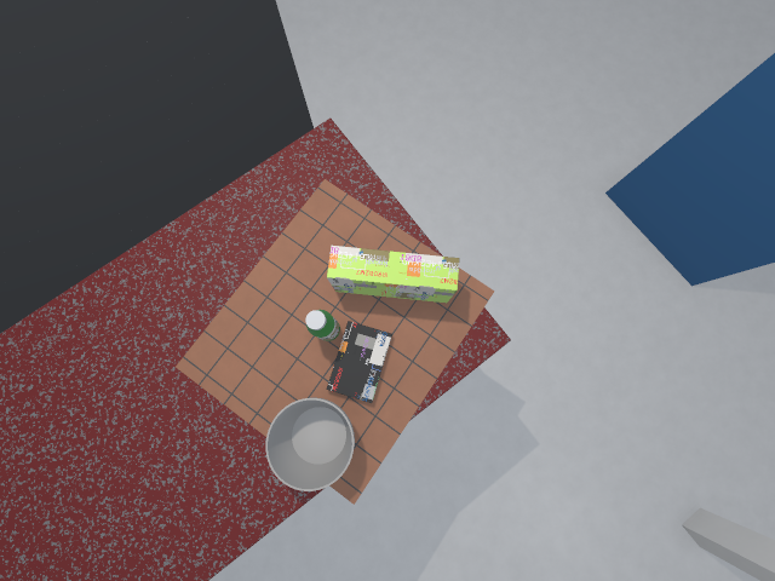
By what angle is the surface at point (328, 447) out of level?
0 deg
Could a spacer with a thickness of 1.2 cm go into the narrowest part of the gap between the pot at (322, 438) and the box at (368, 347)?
Yes
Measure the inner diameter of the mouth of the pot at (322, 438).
13.3 cm
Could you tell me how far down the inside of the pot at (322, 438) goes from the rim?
8.5 cm
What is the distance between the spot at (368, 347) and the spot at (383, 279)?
14.5 cm
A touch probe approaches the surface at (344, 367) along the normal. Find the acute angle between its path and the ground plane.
90 deg
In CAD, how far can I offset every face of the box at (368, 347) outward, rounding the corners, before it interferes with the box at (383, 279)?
5.5 cm
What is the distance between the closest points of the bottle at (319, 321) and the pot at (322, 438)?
9.8 cm
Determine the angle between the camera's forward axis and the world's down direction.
12 deg
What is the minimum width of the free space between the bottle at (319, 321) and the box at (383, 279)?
5.0 cm
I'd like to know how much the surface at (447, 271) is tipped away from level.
0 deg
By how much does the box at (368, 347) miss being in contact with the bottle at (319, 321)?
1.1 cm
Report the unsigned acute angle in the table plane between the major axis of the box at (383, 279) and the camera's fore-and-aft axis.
84 deg
